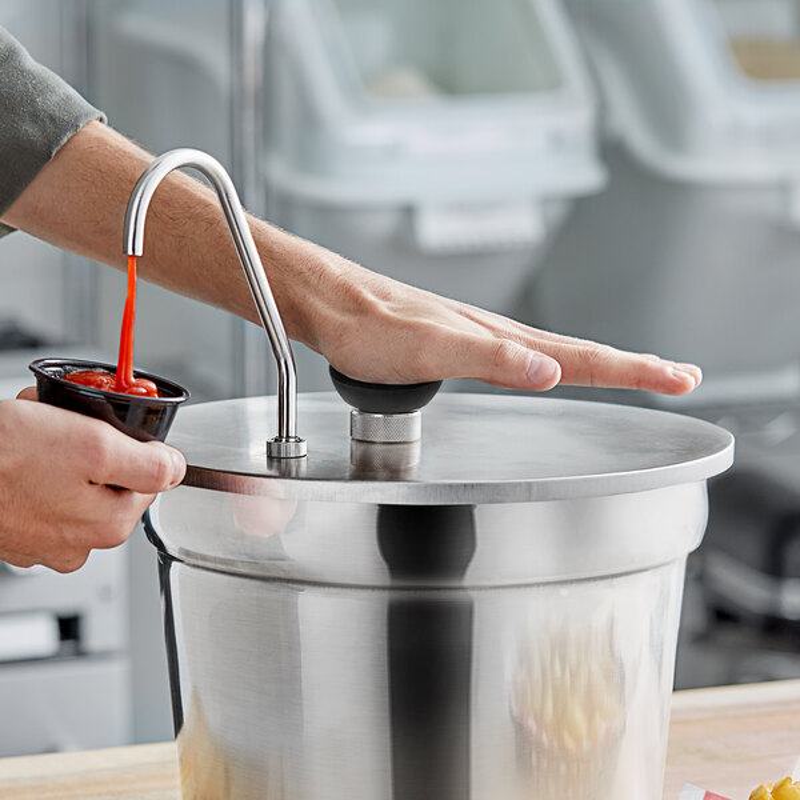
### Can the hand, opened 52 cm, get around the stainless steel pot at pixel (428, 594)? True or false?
True.

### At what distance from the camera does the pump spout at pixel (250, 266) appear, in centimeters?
The camera is 97.3 cm from the pump spout at pixel (250, 266).

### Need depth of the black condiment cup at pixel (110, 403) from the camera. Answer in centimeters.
About 94.1 cm from the camera.

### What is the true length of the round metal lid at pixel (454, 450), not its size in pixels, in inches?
About 10.7 in.

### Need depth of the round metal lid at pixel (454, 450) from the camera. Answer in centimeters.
Depth: 100.9 cm.

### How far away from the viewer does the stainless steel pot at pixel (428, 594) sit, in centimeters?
About 95.0 cm from the camera.

